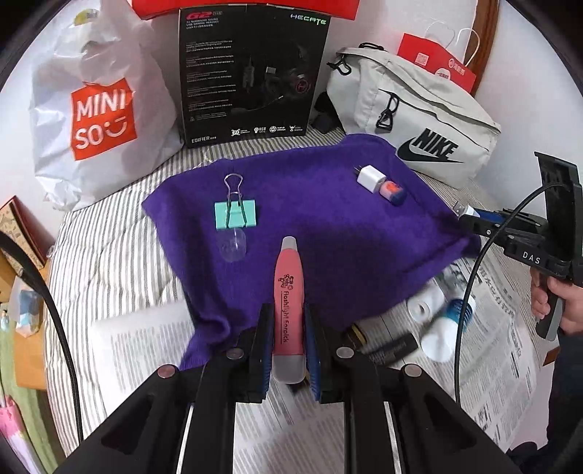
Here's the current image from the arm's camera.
I need to know which of the surface at <347, 350> and the surface at <370, 216> is farther from the camera. Format: JSON -> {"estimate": "surface at <370, 216>"}
I want to know how far the surface at <384, 270> is from the camera. (in centimeters) No need to be exact. Format: JSON -> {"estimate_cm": 22}
Depth reading at the surface at <412, 356>? (in centimeters) No need to be exact. Format: JSON -> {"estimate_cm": 17}
Is the surface at <123, 214> further back in the scene than the surface at <455, 182>? Format: JSON -> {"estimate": false}
